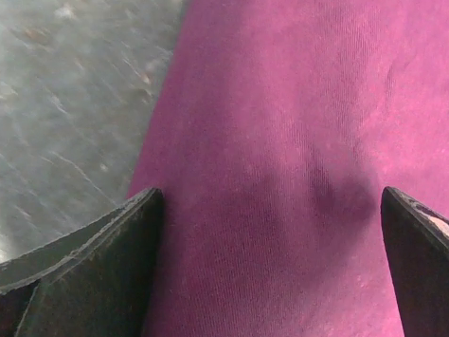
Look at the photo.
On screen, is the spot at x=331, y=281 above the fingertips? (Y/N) N.
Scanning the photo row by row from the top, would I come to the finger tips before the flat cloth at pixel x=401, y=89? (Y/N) N.
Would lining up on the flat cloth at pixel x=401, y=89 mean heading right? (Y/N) Y
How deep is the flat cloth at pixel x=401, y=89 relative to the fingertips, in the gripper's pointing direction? I'd say 6.8 cm.
